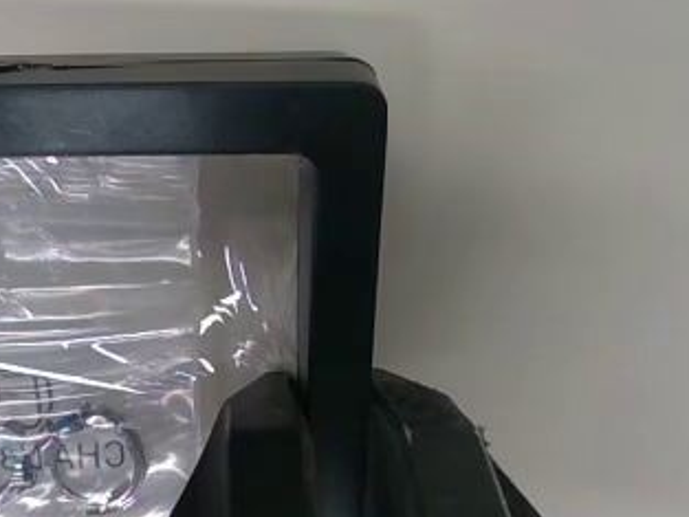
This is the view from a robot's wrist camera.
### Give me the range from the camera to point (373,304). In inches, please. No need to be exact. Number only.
3

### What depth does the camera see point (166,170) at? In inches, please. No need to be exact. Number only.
3

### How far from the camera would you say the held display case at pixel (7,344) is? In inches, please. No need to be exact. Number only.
4

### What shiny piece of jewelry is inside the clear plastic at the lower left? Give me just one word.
Ring

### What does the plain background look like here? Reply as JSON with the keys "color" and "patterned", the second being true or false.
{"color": "light grey", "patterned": false}

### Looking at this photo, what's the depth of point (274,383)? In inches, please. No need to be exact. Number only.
4

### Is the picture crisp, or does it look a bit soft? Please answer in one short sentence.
The picture looks a bit soft, with fine details slightly blurred.

